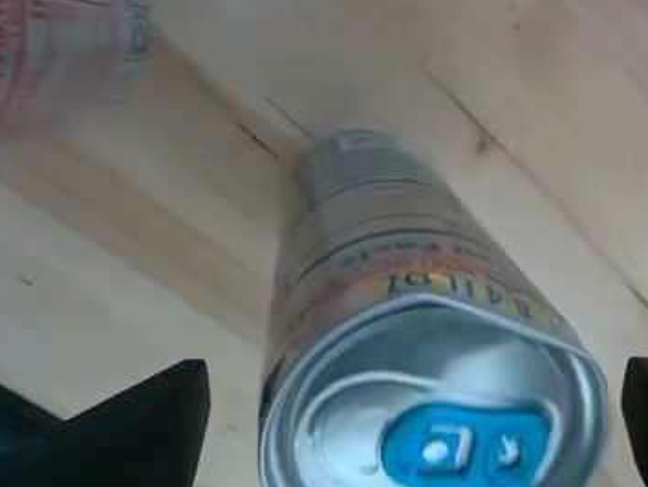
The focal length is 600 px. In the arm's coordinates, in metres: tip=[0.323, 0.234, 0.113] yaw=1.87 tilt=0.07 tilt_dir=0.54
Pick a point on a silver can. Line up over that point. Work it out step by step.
Silver can: pixel (432, 405)
Going straight down, the gripper lands at: (431, 395)
Gap right in the picture ≈ -0.001 m
Gap up in the picture ≈ 0.004 m
Picture right, in the arm's axes = (cos(yaw), sin(yaw)) = (cos(1.87), sin(1.87)) = (-0.295, 0.956)
Picture up, in the arm's axes = (-sin(yaw), cos(yaw)) = (-0.956, -0.295)
Move = gap right × picture right + gap up × picture up = -0.001 × (-0.295, 0.956) + 0.004 × (-0.956, -0.295) = (-0.004, -0.002) m
New position = tip + move = (0.323, 0.234) + (-0.004, -0.002) = (0.319, 0.232) m
Length of the move = √((-0.004)² + (-0.002)²) = 0.004 m
Lined up before the move (within 0.02 m)? 0.004 < 0.02, so yes
